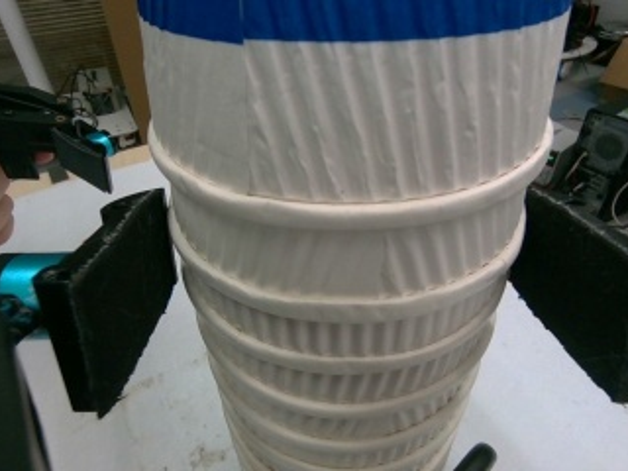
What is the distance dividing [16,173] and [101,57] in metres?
2.245

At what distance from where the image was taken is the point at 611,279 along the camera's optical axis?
74 millimetres

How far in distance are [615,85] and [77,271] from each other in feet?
9.147

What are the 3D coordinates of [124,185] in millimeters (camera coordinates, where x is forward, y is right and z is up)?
(488, -219, 58)

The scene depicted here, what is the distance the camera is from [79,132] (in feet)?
0.701

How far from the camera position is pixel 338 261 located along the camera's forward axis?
5.9 centimetres

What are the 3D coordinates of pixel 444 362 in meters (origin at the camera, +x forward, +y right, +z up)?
(0.079, 0.024, -0.023)

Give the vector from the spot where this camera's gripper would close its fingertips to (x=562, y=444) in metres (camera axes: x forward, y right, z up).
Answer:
(0.140, 0.139, -0.117)

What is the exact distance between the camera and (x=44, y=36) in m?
1.968

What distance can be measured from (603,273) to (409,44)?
0.058 m

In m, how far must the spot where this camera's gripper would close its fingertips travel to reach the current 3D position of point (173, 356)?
0.236

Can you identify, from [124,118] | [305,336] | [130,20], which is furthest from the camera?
[124,118]

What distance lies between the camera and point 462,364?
0.085m

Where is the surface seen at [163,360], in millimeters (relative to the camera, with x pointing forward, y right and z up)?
(303, -108, -89)

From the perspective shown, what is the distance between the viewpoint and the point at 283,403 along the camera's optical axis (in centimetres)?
8.1

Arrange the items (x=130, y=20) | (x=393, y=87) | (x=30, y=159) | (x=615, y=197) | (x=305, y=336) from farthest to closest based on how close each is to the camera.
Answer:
(x=130, y=20)
(x=615, y=197)
(x=30, y=159)
(x=305, y=336)
(x=393, y=87)

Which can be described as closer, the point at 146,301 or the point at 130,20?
the point at 146,301

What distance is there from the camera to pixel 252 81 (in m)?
0.049

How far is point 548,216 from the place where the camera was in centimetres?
8.9

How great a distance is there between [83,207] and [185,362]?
250 mm

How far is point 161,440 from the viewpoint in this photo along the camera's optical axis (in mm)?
259

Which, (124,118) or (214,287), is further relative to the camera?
(124,118)

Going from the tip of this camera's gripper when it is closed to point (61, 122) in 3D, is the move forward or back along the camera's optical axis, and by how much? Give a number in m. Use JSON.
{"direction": "forward", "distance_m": 0.102}

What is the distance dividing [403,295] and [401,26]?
1.44 inches

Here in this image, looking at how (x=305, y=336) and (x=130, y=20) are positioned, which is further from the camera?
(x=130, y=20)

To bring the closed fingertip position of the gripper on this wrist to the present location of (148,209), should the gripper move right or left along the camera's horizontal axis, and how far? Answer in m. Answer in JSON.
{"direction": "left", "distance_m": 0.043}
